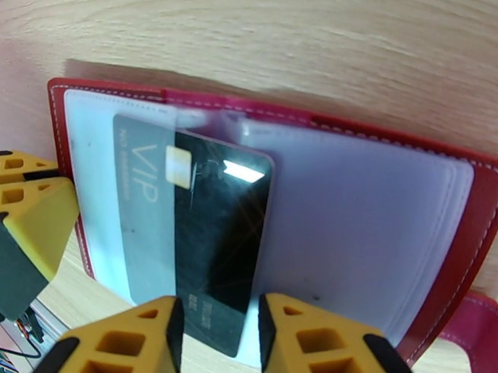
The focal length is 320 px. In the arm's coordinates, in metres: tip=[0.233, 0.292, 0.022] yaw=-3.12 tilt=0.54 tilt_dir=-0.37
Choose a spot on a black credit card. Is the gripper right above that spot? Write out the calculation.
Black credit card: at (201, 187)
Going straight down, the gripper lands at: (233, 297)
Error right in the image ≈ -0.009 m
Error up in the image ≈ 0.037 m
Image right, in the arm's axes = (cos(yaw), sin(yaw)) = (cos(-3.12), sin(-3.12)) = (-1.000, -0.022)
Image up, in the arm's axes = (-sin(yaw), cos(yaw)) = (0.022, -1.000)
Move = error right · image right + error up · image up = -0.009 · (-1.000, -0.022) + 0.037 · (0.022, -1.000) = (0.010, -0.037) m
Target = tip + move = (0.233, 0.292) + (0.010, -0.037) = (0.243, 0.255) m
Distance to move = √(0.010² + (-0.037)²) = 0.038 m
Lined up (within 0.02 m)? 0.038 ≥ 0.02, so no
